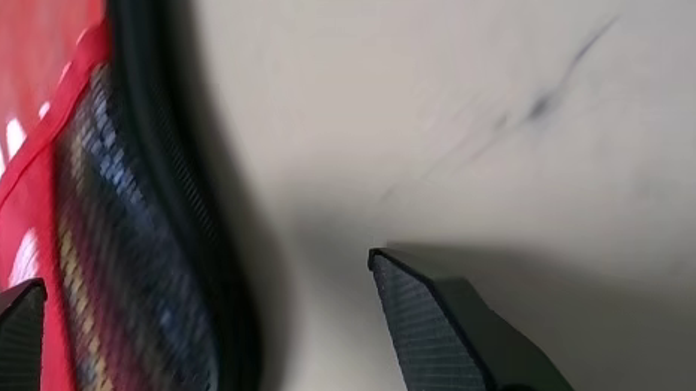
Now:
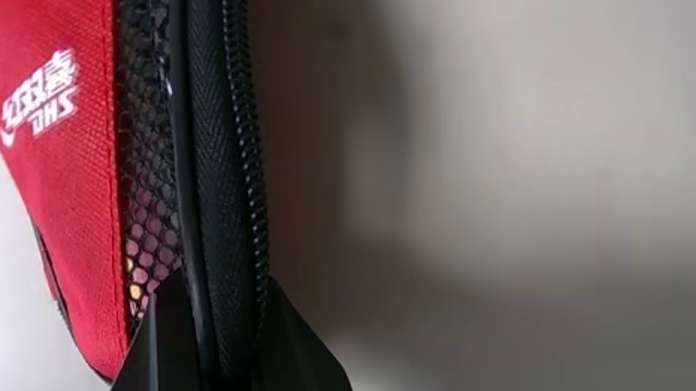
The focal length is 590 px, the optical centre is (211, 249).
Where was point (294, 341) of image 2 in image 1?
on the gripper
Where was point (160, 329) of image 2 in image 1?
on the gripper
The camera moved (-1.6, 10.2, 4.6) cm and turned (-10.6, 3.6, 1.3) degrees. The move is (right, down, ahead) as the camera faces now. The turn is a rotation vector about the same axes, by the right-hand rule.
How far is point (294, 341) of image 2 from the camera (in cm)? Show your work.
In image 1: it moves with the camera, so can't triangulate
Depth by eye ≈ 10.4 cm
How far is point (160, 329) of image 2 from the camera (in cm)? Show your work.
In image 1: it moves with the camera, so can't triangulate
Depth by eye ≈ 10.6 cm
